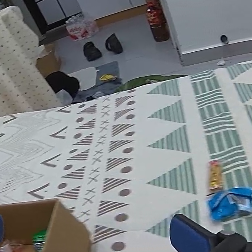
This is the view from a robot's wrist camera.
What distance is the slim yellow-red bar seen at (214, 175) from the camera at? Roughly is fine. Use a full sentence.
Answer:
Seen from the camera, the slim yellow-red bar seen at (214, 175) lies at a depth of 14 inches.
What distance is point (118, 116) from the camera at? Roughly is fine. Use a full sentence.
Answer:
Seen from the camera, point (118, 116) lies at a depth of 23 inches.
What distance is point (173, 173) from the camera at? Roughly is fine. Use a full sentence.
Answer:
Seen from the camera, point (173, 173) lies at a depth of 16 inches.
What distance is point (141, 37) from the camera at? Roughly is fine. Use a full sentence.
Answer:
Seen from the camera, point (141, 37) lies at a depth of 82 inches.
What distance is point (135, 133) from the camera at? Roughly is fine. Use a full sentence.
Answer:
Seen from the camera, point (135, 133) lies at a depth of 20 inches.
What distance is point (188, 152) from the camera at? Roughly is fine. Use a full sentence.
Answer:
Seen from the camera, point (188, 152) lies at a depth of 17 inches.
